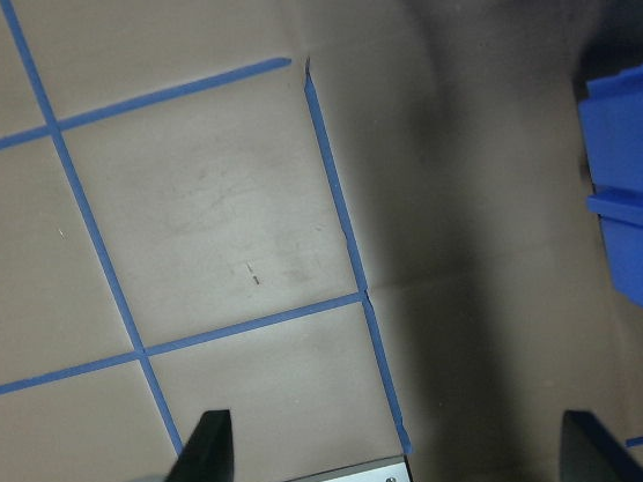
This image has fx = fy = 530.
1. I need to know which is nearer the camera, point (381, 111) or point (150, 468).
point (381, 111)
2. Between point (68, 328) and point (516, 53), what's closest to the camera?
point (516, 53)
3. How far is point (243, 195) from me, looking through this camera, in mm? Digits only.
520
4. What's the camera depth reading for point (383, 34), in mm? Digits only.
482
